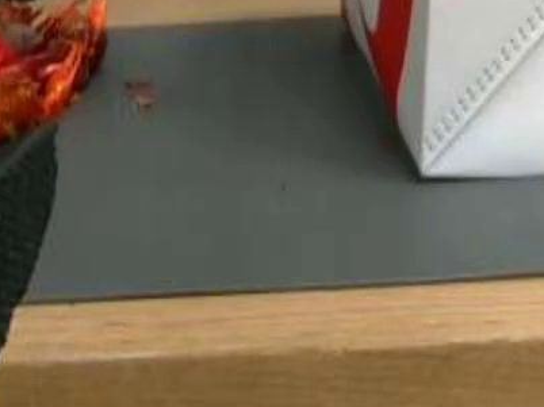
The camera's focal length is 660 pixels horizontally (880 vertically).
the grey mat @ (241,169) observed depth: 31.1 centimeters.
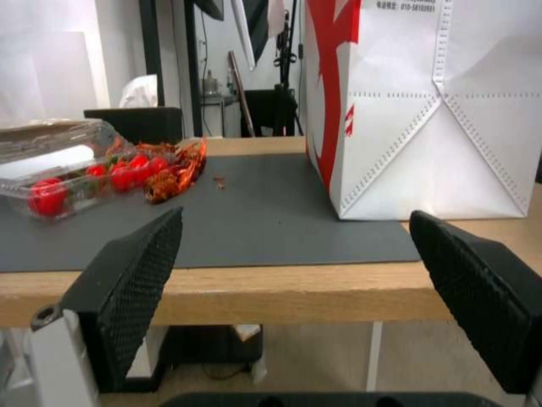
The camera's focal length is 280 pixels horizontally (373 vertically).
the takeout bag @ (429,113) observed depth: 25.4 centimeters.
